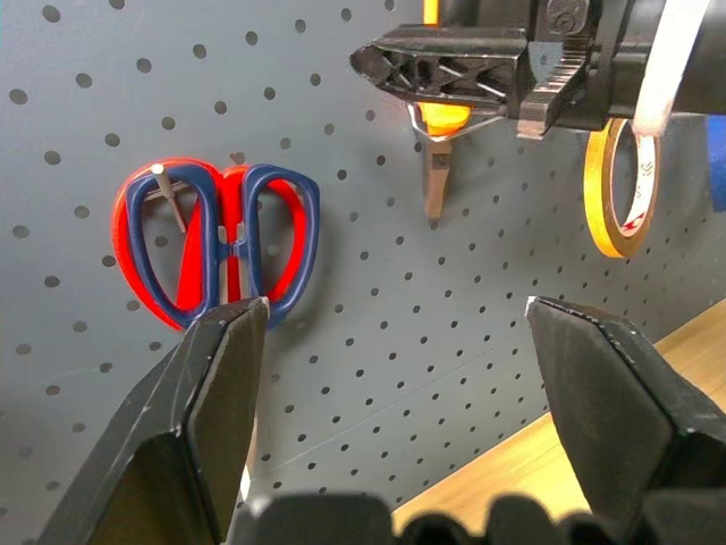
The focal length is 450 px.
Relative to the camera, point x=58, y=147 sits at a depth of 8.1 inches.
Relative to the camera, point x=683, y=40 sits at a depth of 5.0 inches.
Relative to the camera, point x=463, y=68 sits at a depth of 5.9 inches.
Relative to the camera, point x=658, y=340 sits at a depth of 18.9 inches.
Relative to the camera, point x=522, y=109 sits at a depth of 5.3 inches.
